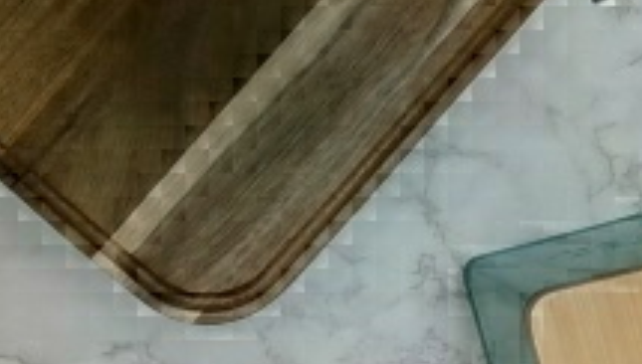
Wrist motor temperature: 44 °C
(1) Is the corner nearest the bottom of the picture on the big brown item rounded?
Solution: Yes, it's rounded.
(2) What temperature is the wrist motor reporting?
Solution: The wrist motor is reporting 44 °C.
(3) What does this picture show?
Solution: A dark wooden board with a lighter stripe and a groove along its edge lies on a pale marble-look surface, with part of a teal-edged item with a light wood-coloured middle at the lower right.
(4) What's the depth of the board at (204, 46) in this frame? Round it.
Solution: 49 centimetres
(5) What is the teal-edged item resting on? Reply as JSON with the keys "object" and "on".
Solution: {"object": "teal-edged item", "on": "pale marble-look surface"}
